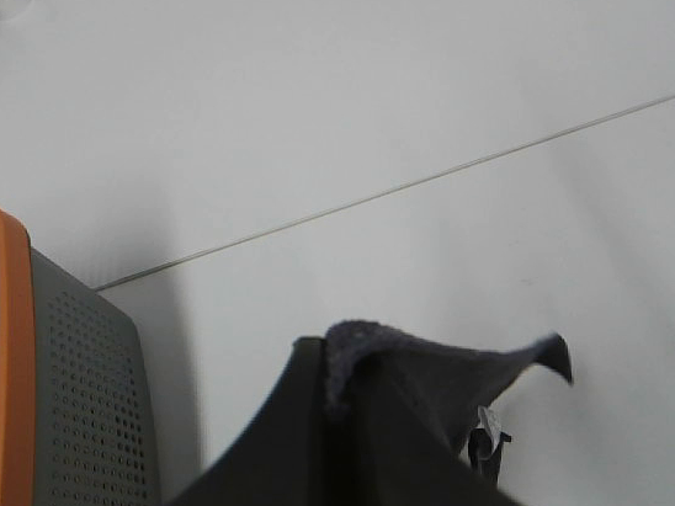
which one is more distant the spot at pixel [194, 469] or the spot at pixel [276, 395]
The spot at pixel [194, 469] is farther.
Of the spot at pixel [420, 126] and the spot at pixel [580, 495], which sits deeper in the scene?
Farther: the spot at pixel [420, 126]
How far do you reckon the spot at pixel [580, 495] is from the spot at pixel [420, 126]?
That's roughly 35.0 cm.
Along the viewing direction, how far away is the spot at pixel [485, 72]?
The depth is 61.0 cm.
